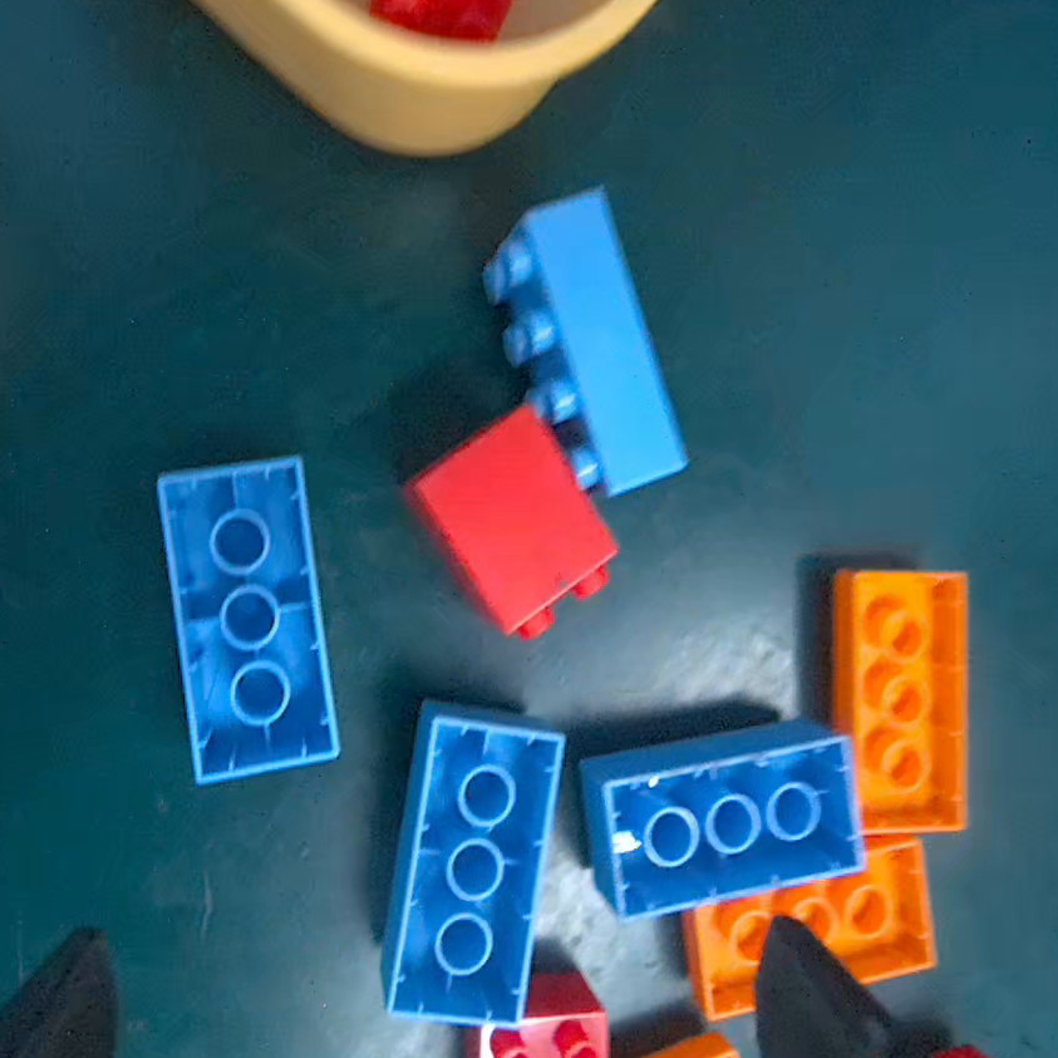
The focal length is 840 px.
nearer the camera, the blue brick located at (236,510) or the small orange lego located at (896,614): The blue brick
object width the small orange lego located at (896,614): 4 cm
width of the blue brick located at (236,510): 3 cm
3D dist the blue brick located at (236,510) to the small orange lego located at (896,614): 17 cm
